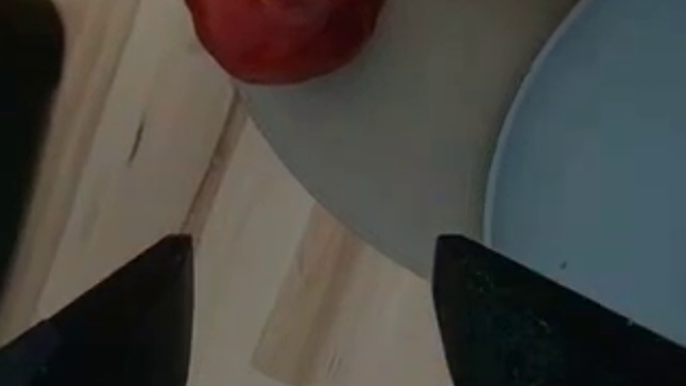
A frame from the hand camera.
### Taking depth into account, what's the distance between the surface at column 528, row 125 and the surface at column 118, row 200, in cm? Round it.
Just about 18 centimeters.

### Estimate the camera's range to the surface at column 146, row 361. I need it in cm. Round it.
Around 8 centimeters.

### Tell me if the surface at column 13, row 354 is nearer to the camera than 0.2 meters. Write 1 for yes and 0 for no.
1

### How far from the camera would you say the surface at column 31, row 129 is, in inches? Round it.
12 inches.

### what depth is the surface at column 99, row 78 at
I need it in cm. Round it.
It's about 31 centimeters away.

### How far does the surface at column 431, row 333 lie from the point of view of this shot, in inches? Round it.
It's 12 inches away.

